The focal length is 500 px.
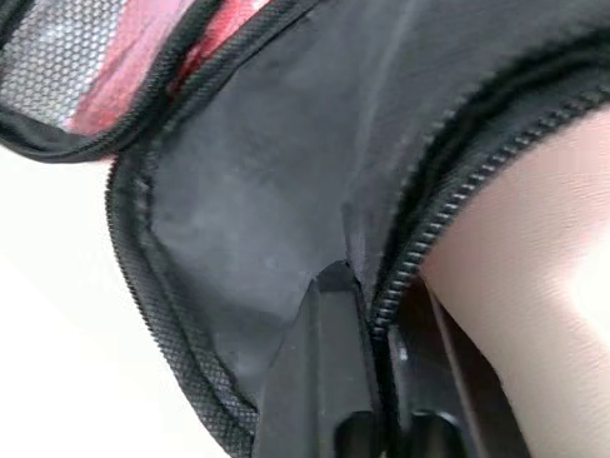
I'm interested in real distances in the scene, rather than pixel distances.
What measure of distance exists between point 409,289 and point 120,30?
133 millimetres

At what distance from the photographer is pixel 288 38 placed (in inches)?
5.28

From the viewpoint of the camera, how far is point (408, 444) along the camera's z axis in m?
0.062

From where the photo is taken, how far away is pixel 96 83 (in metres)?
0.158

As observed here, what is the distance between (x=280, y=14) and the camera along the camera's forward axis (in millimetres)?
135

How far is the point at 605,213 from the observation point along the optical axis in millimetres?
92

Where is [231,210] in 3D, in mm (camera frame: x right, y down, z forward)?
(-18, -5, 124)

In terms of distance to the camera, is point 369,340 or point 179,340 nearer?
point 369,340

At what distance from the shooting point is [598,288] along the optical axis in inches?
3.51

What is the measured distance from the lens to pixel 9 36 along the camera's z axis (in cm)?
16.6

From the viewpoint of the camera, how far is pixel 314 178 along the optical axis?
0.117 metres

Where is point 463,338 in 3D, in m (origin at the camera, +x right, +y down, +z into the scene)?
(0.022, 0.015, 0.068)

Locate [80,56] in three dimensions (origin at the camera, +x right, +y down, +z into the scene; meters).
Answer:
(-0.073, -0.056, 0.160)

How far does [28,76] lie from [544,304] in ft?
0.550

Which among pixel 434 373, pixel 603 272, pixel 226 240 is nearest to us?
pixel 434 373

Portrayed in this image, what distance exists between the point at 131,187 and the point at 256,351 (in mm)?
63

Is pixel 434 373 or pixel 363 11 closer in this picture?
pixel 434 373

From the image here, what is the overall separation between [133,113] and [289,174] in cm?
5.5

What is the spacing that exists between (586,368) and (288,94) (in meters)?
0.092

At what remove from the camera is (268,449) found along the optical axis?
0.058m

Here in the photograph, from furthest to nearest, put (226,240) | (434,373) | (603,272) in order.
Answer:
1. (226,240)
2. (603,272)
3. (434,373)

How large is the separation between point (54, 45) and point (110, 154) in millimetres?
49
